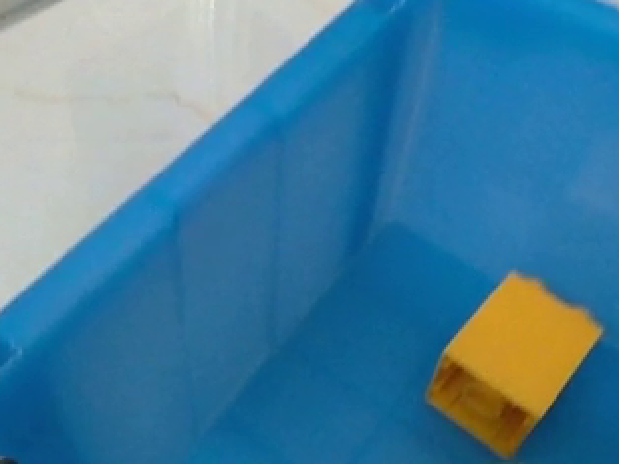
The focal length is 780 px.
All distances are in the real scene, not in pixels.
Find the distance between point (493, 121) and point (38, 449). 16.0 centimeters
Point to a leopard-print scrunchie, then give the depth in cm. not in frame
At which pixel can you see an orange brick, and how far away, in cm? (510, 359), 23.2 centimeters
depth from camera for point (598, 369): 26.8 centimeters
